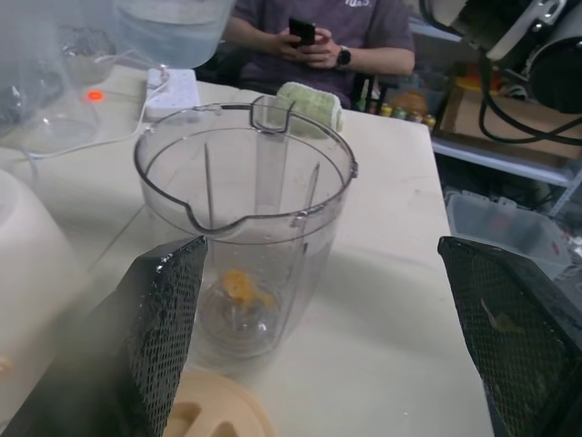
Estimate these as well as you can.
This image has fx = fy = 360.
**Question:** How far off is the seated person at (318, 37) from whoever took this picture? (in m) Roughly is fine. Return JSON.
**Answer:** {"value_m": 0.90}

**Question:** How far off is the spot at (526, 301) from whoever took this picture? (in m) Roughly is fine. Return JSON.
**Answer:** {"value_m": 0.06}

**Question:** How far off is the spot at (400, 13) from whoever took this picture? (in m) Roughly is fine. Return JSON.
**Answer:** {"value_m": 0.98}

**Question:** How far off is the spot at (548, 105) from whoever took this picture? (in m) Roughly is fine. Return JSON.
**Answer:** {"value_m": 0.27}

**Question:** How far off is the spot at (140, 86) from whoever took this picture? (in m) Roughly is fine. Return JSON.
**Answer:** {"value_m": 0.69}

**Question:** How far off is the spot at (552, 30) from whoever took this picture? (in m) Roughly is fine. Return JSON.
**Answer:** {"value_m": 0.25}

